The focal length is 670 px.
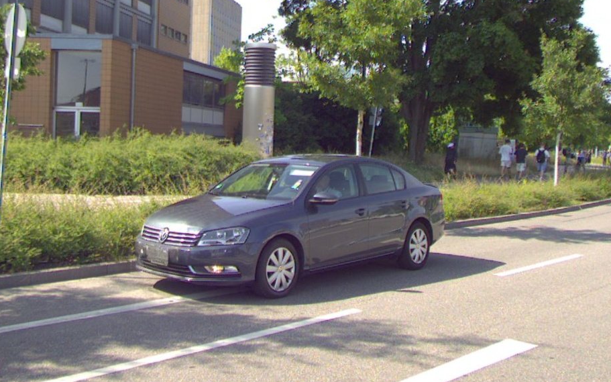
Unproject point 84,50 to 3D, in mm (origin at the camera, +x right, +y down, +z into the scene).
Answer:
(-8366, -5124, 24130)

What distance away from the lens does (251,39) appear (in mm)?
24075

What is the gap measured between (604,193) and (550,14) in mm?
12037

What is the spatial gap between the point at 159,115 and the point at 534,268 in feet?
68.6

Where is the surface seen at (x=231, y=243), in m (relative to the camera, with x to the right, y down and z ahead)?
(-0.74, 0.50, 6.59)

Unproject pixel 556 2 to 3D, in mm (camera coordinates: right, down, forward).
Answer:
(11228, -8310, 31935)

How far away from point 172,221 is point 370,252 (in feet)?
8.20

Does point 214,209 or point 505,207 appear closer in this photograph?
point 214,209

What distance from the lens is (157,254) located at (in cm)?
685

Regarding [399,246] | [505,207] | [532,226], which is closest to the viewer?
[399,246]

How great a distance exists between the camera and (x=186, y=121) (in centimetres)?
3097

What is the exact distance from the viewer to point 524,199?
18498mm

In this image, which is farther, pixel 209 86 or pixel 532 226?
pixel 209 86

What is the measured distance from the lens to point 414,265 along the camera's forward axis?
904 centimetres

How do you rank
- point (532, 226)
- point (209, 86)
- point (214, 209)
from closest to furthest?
point (214, 209), point (532, 226), point (209, 86)

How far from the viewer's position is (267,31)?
2424 centimetres

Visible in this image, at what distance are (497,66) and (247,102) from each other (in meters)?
20.0

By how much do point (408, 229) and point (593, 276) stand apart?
241cm

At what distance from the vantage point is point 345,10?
1350 centimetres

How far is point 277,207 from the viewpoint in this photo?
706cm

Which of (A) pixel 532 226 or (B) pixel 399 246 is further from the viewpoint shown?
(A) pixel 532 226

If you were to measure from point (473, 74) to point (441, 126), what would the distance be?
1564 inches

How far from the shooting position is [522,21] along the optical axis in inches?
1429
